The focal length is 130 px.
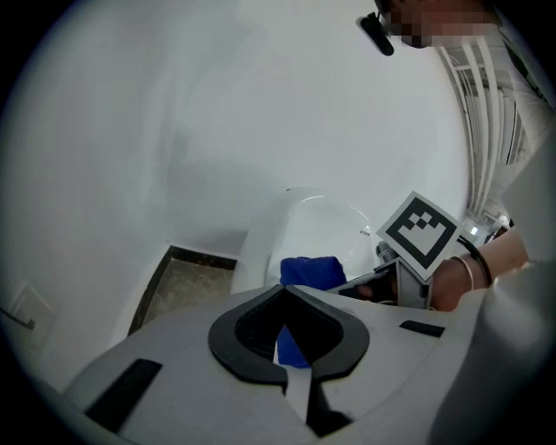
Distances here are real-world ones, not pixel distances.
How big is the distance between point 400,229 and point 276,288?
13.0 centimetres

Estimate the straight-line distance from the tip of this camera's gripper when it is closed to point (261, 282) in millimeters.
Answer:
104

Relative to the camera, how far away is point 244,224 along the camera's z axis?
0.585 meters

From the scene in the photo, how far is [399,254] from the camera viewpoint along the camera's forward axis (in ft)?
0.307

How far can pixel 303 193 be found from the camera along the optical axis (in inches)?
10.53

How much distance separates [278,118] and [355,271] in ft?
1.962

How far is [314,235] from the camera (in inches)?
11.42

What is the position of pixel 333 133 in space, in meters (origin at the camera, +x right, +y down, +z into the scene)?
(0.221, -0.371, 0.468)

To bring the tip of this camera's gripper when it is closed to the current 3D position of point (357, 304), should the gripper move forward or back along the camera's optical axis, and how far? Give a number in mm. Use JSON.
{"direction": "back", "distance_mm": 39}

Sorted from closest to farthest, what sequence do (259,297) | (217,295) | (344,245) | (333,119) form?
(259,297)
(344,245)
(333,119)
(217,295)

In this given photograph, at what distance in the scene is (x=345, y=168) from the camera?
558 mm

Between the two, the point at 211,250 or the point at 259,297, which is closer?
the point at 259,297

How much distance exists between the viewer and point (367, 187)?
0.637m

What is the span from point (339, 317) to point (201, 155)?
571 mm

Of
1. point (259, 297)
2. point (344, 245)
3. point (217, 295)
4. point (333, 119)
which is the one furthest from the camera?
point (217, 295)

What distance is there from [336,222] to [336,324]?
0.284 meters

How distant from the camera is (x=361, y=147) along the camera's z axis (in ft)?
1.699

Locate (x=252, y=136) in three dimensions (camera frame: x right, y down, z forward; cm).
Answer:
(-10.2, -31.4, 42.5)

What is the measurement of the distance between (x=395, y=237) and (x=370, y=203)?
74.7cm

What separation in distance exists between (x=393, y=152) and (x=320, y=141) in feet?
1.630

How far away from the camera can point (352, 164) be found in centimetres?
55.5

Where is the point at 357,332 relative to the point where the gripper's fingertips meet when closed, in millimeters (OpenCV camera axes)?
(28, -2, -65)

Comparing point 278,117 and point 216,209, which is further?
point 216,209

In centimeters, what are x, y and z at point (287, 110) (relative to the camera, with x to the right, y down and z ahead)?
(2.8, -41.0, 39.9)

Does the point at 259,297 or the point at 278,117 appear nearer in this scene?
the point at 259,297

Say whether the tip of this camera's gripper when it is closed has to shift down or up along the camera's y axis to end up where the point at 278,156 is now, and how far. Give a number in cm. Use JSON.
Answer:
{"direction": "up", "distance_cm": 30.7}

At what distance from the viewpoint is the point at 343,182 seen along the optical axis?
1.956 ft
